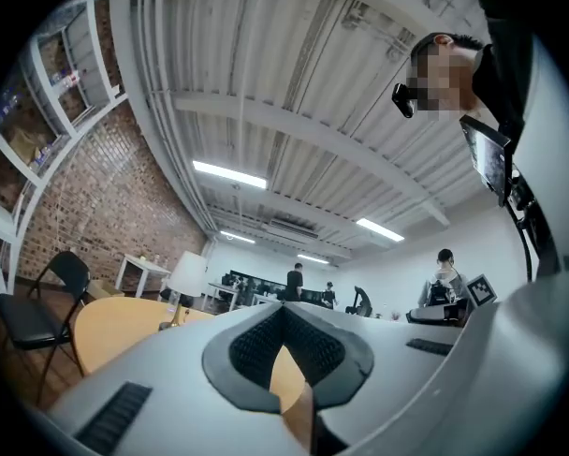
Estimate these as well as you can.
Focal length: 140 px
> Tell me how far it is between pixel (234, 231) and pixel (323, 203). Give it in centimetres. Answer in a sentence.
The Euclidean distance from pixel (234, 231) to pixel (323, 203) measures 329.7 centimetres.
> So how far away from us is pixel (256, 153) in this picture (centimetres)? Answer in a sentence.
Pixel (256, 153) has a depth from the camera of 216.5 centimetres.
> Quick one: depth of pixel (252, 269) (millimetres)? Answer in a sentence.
From the lens, pixel (252, 269) is about 4914 millimetres away.
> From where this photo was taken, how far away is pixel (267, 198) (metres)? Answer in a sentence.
Pixel (267, 198) has a depth from the camera of 2.920 metres.
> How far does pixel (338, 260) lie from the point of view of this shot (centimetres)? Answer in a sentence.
Pixel (338, 260) lies at roughly 493.9 centimetres from the camera.
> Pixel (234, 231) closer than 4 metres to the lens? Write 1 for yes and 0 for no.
0
